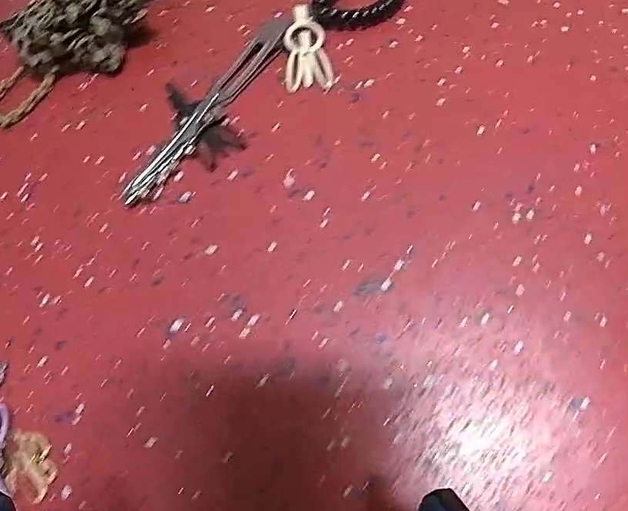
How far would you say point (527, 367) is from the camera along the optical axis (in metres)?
0.159

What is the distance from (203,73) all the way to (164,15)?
0.067 meters

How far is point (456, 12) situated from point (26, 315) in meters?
0.268

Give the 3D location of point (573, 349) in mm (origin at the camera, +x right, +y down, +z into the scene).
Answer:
(100, 29, 159)

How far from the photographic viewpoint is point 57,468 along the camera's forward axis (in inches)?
6.37

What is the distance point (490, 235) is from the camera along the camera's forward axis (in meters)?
0.179

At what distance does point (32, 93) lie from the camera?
24.8 cm

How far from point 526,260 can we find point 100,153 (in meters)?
0.199

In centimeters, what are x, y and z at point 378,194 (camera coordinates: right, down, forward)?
(2.6, -2.5, 19.0)

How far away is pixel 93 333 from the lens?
0.182 metres

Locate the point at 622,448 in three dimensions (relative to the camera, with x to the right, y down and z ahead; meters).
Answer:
(0.122, 0.062, 0.143)

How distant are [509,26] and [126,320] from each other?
0.243 metres

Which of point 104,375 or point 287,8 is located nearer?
point 104,375

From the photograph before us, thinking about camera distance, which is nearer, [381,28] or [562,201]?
[562,201]

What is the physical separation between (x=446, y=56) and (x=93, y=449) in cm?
23.9

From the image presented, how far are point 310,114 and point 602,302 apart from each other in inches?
5.69

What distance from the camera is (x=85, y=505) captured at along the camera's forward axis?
0.155 m

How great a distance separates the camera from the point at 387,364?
0.165 m

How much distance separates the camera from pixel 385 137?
0.656ft

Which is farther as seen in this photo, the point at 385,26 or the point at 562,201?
the point at 385,26

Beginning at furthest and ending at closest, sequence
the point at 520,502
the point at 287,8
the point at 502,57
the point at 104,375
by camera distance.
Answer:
1. the point at 287,8
2. the point at 502,57
3. the point at 104,375
4. the point at 520,502

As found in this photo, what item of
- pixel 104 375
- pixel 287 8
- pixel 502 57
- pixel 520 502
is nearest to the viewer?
pixel 520 502

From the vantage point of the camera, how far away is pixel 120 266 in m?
0.193
